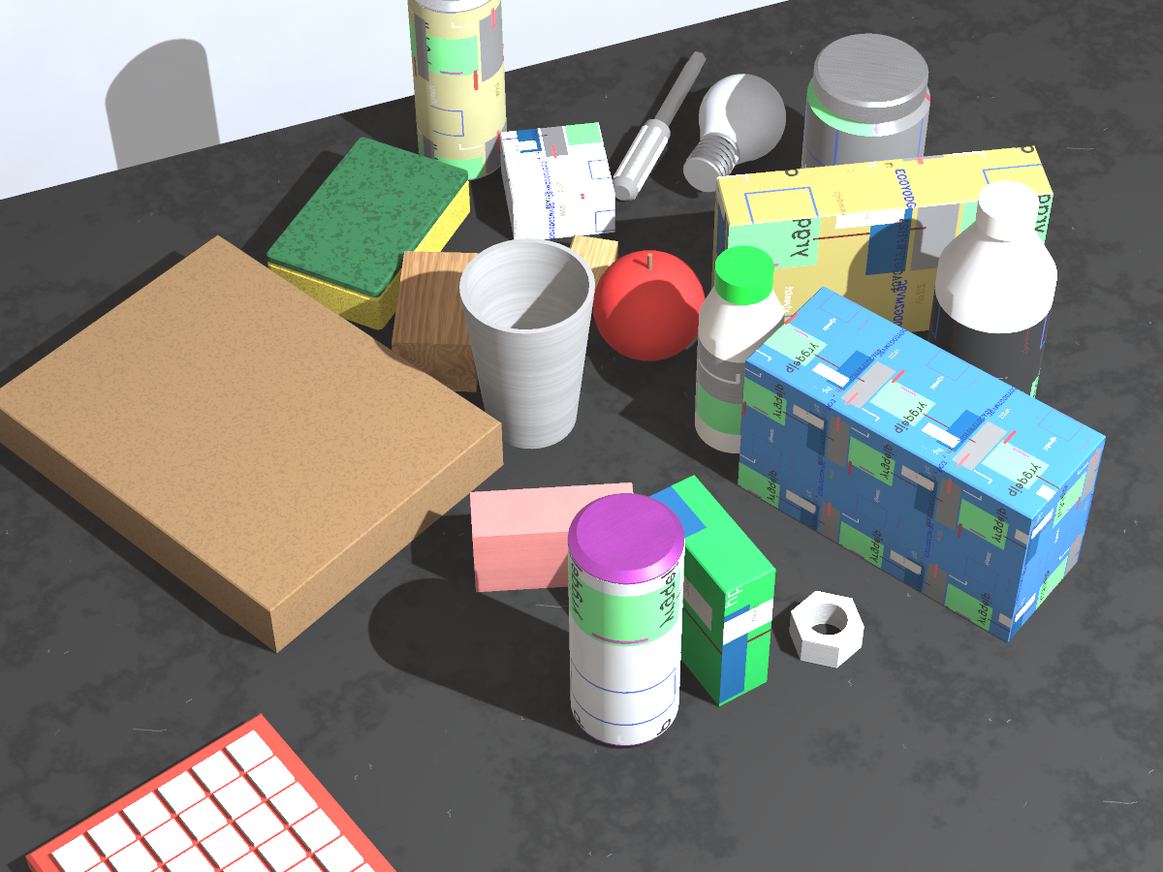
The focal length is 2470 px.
(1) Can you measure the box at <917, 461> to the cup at <529, 360>? Give it in feet. Tell me briefly.
Solution: Just about 0.7ft.
(2) Is the block at <434, 318> less than 10ft away from where the picture was taken? Answer yes or no.
Solution: Yes.
(3) Measure the screwdriver at <653, 136> to the block at <434, 318>, straight line. Give it in feet. Answer in a sentence.
Solution: The distance is about 0.7ft.
(4) i need the depth for the box at <917, 461>
Give it in feet. Tell me briefly.
Solution: Roughly 3.9ft.
(5) Estimate the distance between the camera and the cup at <529, 360>. Give it in feet. Tell me briefly.
Solution: 4.2ft or so.
(6) What's the range from the camera to the screwdriver at <653, 136>? Give it in feet. Tell me briefly.
Solution: Estimated at 4.8ft.
(7) Pixel <1095, 295> — depth? Give it in feet. Tell me briefly.
Solution: Somewhere near 4.6ft.
(8) Estimate depth: pixel <1010, 42>. Give it in feet. Answer in a sentence.
Solution: The depth is 5.1ft.
